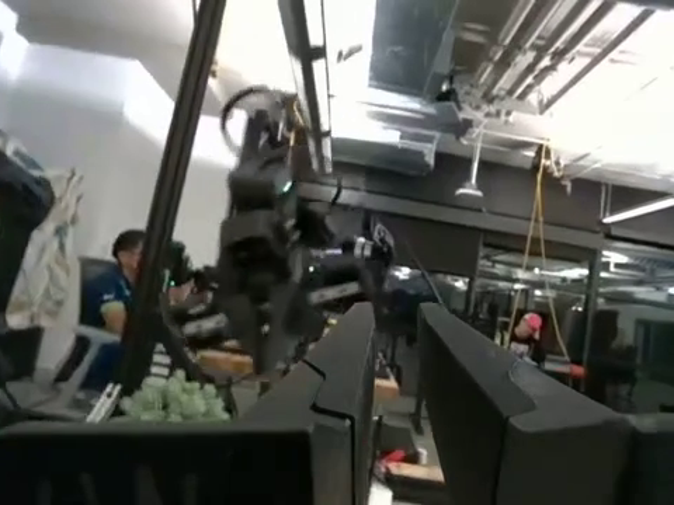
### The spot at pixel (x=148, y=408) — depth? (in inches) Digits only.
25.9

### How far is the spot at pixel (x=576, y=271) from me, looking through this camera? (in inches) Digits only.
172.3

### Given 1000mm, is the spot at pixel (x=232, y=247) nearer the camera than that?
Yes

